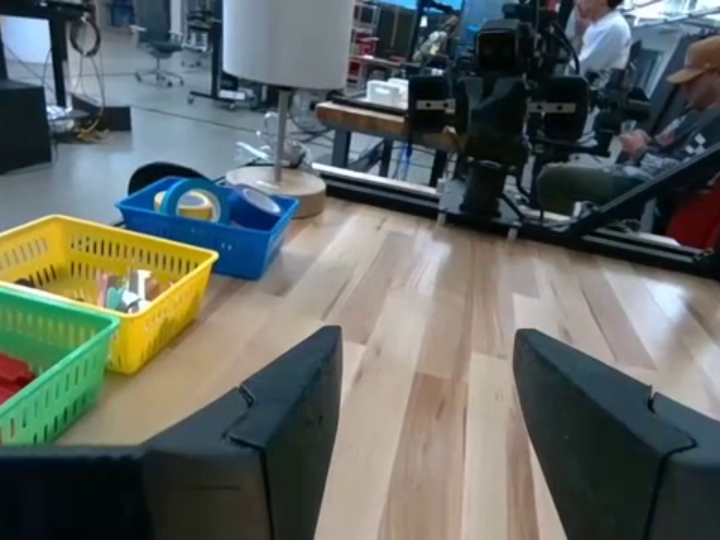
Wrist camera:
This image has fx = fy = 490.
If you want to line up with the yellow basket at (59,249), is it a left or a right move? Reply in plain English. To line up with the yellow basket, the gripper must shift left.
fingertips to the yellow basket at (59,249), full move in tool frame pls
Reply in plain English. The fingertips will meet the yellow basket at (59,249) after a gripper-frame move of 11.4 inches to the left, 2.5 inches down and 11.6 inches forward.
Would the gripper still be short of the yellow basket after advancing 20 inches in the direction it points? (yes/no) no
